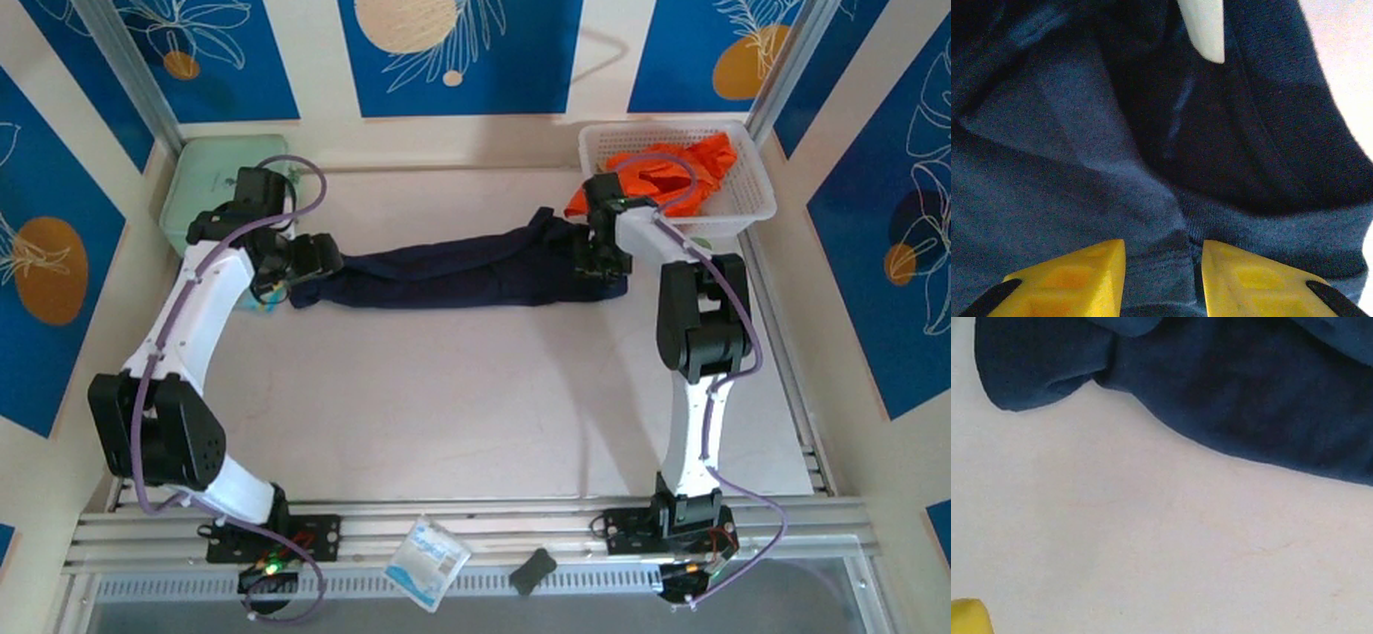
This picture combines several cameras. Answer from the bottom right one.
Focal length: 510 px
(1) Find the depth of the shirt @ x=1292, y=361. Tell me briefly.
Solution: 263 mm, roughly.
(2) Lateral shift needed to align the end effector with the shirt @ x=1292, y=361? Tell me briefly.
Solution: Estimate: 51 mm to the right.
